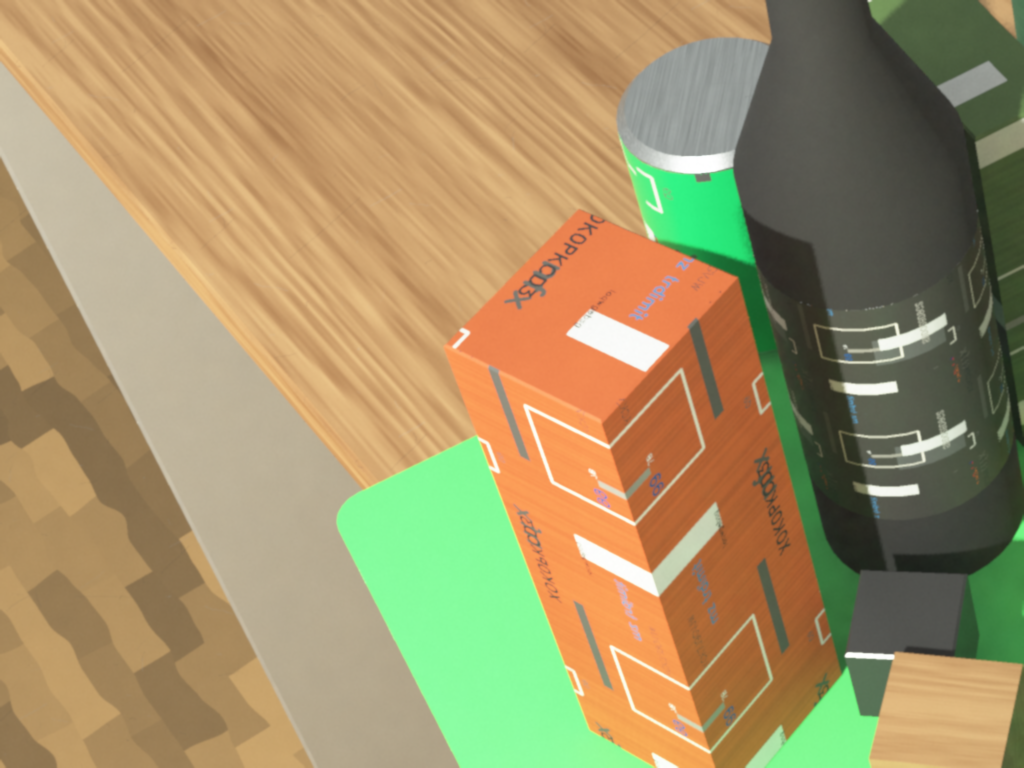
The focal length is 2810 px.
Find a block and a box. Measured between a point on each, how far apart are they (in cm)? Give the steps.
Block: pixel (906, 626), depth ≈ 96.7 cm
Box: pixel (650, 496), depth ≈ 86.5 cm
Difference across the image ≈ 10.5 cm
Depth difference = 96.7 - 86.5 = 10.2 cm
Straight-line distance = √(difference across the image² + depth difference²) = √(10.5² + 10.2²) = 14.6 cm
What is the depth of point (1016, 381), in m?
1.03
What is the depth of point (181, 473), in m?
1.74
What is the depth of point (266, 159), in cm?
127.5
